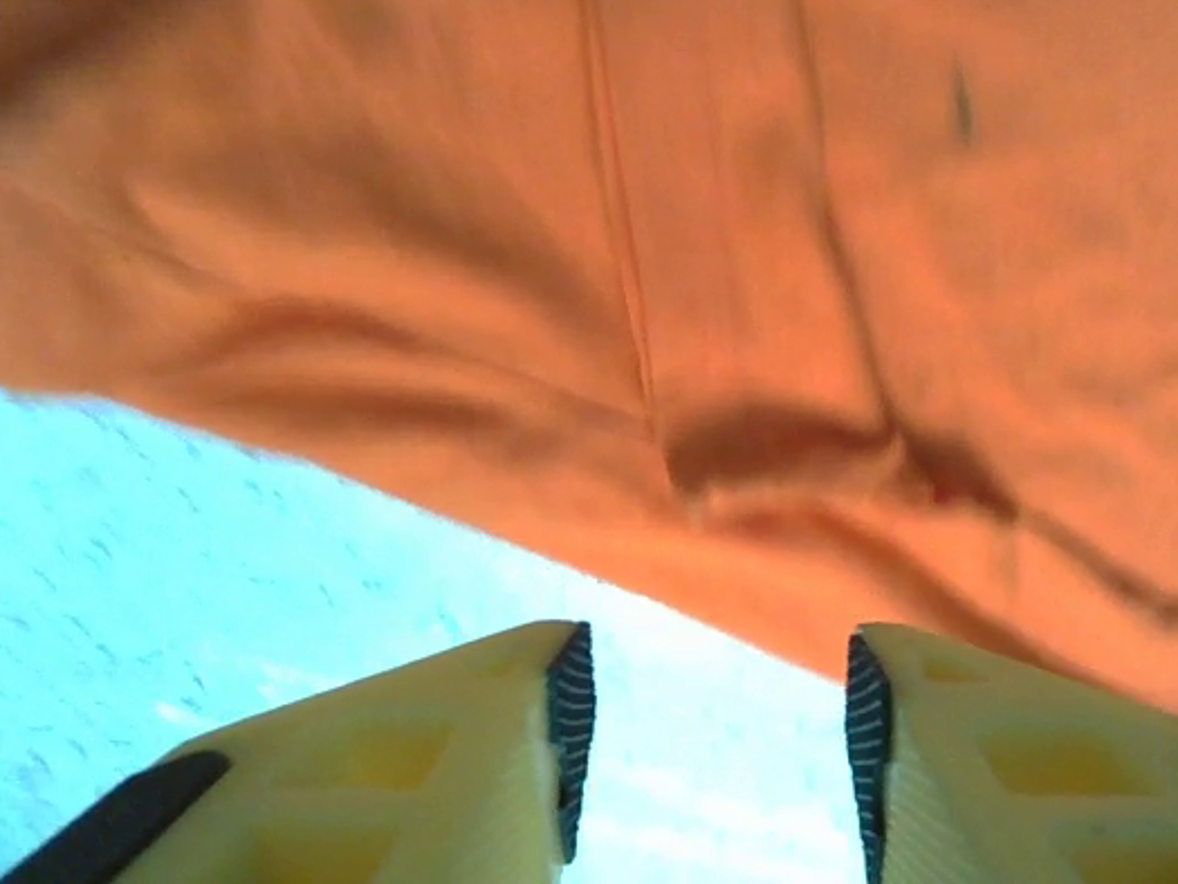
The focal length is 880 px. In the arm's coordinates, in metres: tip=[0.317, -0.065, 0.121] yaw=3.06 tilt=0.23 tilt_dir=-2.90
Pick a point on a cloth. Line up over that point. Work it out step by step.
Cloth: pixel (822, 221)
Spot straight below the gripper: (609, 311)
Error right in the image ≈ 0.047 m
Error up in the image ≈ 0.018 m
Image right, in the arm's axes = (cos(yaw), sin(yaw)) = (cos(3.06), sin(3.06)) = (-0.997, 0.082)
Image up, in the arm's axes = (-sin(yaw), cos(yaw)) = (-0.082, -0.997)
Move = error right * image right + error up * image up = 0.047 * (-0.997, 0.082) + 0.018 * (-0.082, -0.997) = (-0.048, -0.014) m
Goal = tip + move = (0.317, -0.065) + (-0.048, -0.014) = (0.269, -0.079) m
Length of the move = sqrt((-0.048)^2 + (-0.014)^2) = 0.050 m
Lined up to begin with (within 0.02 m)? 0.050 >= 0.02, so no
